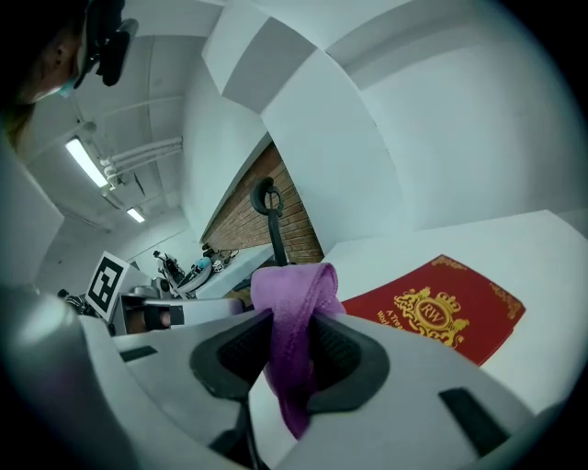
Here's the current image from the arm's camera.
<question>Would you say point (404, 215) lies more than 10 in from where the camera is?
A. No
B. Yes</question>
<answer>B. Yes</answer>
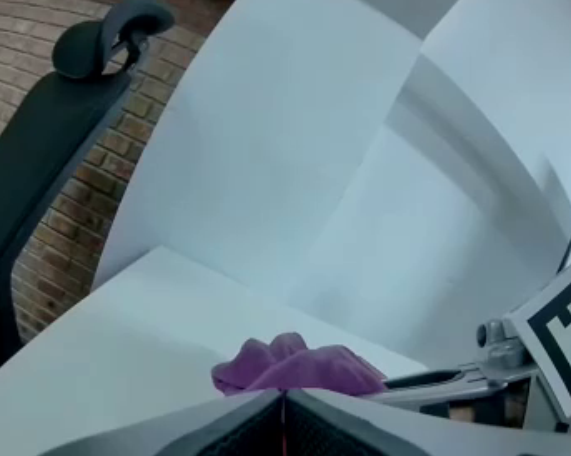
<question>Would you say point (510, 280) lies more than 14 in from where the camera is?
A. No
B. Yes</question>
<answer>B. Yes</answer>
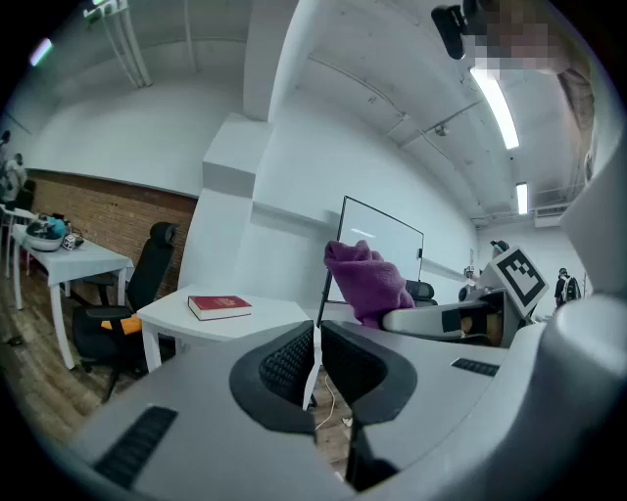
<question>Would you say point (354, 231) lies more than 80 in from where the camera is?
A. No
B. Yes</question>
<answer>A. No</answer>
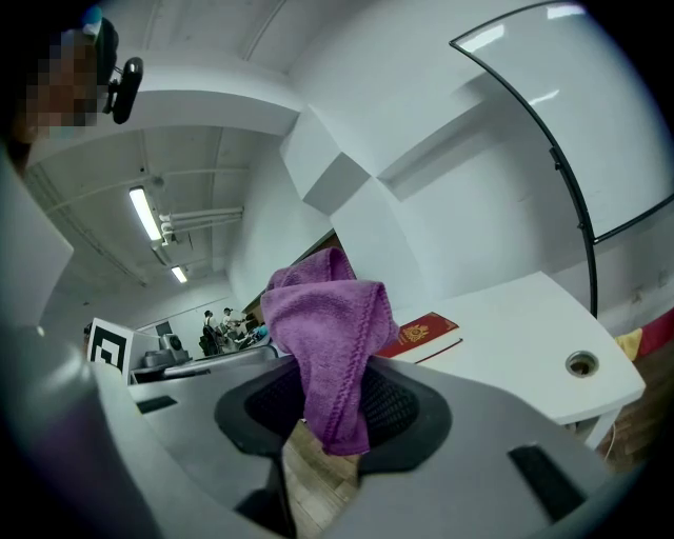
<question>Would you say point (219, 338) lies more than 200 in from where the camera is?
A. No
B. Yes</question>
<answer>A. No</answer>
